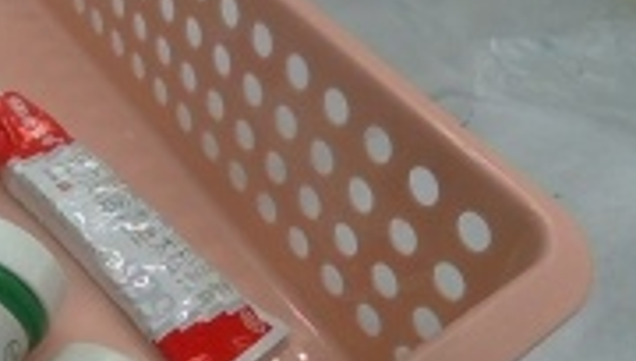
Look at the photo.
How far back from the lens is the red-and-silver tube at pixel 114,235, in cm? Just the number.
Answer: 21.3
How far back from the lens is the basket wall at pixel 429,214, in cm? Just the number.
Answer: 16.8
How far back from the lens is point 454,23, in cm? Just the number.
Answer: 34.5
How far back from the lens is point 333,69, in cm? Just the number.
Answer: 17.8
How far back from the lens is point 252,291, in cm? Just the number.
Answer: 22.2
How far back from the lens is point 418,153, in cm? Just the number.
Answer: 16.6
